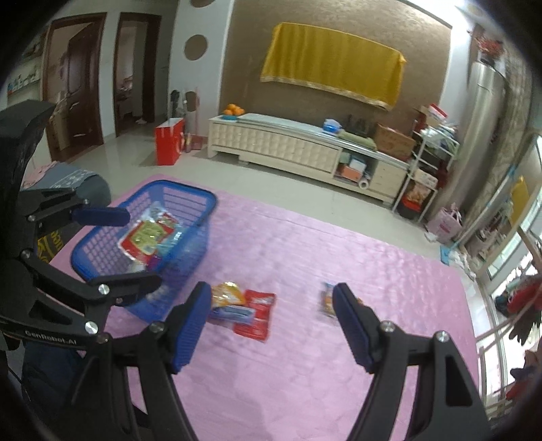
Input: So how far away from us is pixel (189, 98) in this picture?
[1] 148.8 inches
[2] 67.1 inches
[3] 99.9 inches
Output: 2
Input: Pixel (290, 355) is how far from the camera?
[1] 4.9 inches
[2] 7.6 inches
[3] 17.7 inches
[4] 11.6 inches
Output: 4
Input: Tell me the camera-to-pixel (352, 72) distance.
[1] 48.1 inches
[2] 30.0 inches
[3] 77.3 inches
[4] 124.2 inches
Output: 1
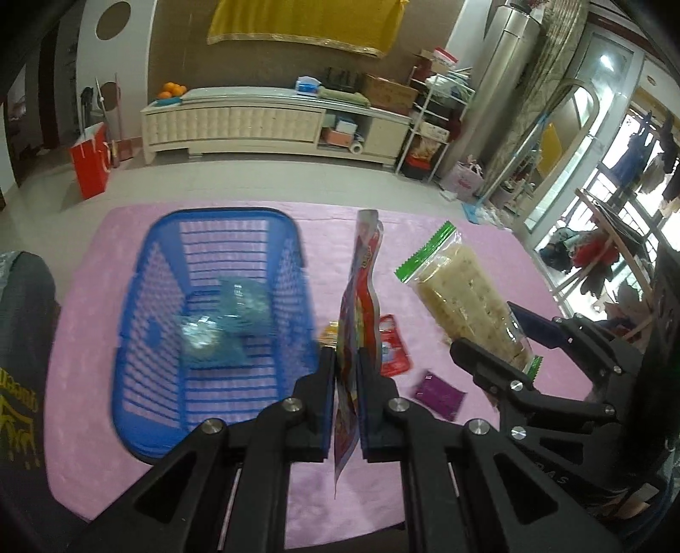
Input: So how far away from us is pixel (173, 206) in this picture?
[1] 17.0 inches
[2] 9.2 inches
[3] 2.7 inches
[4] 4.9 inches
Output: 1
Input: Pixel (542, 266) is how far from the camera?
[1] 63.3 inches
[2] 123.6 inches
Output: 1
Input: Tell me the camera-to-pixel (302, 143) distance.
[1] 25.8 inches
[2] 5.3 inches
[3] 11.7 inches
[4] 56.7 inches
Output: 4
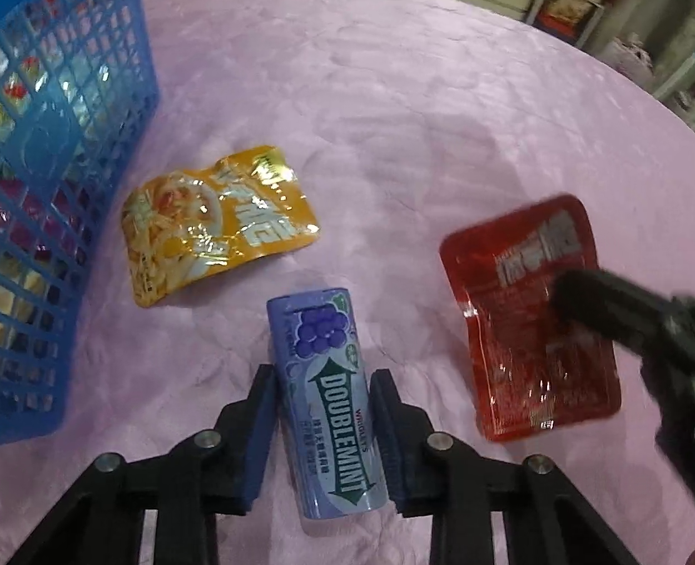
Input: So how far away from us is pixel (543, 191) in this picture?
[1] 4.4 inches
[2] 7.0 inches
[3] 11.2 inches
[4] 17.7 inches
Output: 2
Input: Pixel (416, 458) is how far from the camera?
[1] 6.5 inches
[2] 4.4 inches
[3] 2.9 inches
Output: 3
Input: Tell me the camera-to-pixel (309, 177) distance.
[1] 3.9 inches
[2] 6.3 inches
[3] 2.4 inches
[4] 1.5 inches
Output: 2
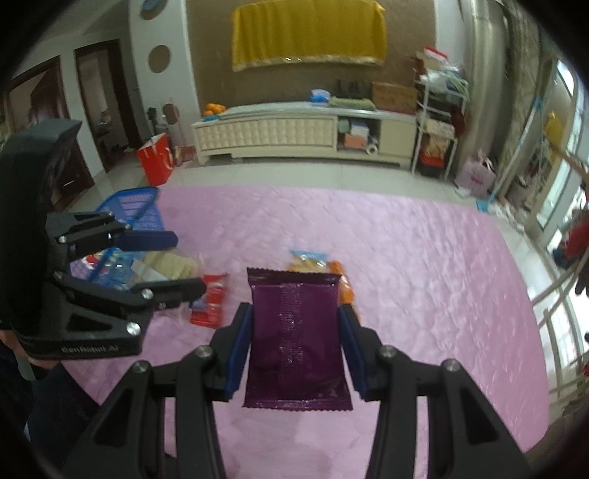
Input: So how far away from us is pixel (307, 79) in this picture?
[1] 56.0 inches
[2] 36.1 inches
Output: 1
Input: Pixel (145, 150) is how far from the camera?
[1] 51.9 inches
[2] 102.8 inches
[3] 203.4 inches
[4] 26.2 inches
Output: 1
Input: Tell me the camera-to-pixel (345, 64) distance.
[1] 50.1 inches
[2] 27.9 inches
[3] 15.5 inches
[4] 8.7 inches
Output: 1
